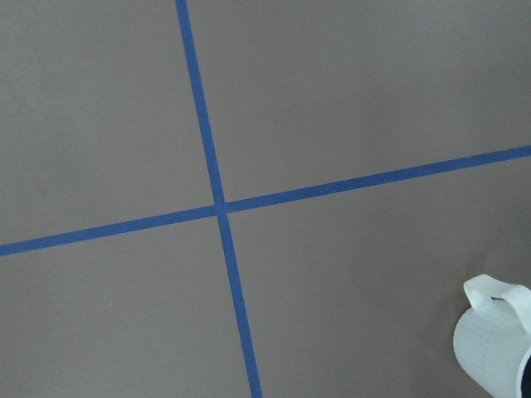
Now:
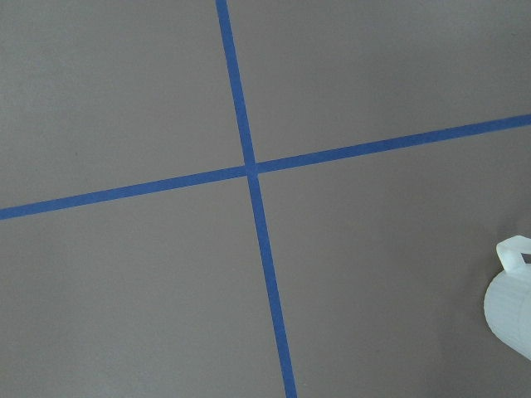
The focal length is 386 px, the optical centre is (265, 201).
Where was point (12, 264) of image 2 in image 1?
out of view
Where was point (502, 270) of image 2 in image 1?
[470, 307]
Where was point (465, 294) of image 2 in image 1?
[435, 332]
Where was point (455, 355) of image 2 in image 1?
[426, 393]
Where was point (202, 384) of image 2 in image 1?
out of view
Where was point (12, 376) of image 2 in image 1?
out of view
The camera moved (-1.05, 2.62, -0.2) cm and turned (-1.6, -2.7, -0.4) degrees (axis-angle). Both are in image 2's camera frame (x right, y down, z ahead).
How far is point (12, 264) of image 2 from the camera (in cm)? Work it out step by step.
In image 1: out of view, so can't triangulate
Depth ~ 35.9 cm
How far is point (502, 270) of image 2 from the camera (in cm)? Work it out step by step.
In image 1: (470, 307)
Lens distortion: small
Without the rotation = (470, 307) rotated by (1.6, 2.7, 0.4) degrees = (492, 300)
Parallax in y = 300 - 270 = 30 px
Pixels from centre = 300 - 201 = 99 px
Depth = (focal length * move down - pixels from centre * move ahead) / parallax = (386 * 2.62 - 99 * (-0.2)) / 30 = (1011.32 - (-19.8)) / 30 = 1031.12 / 30 = 34.4 cm
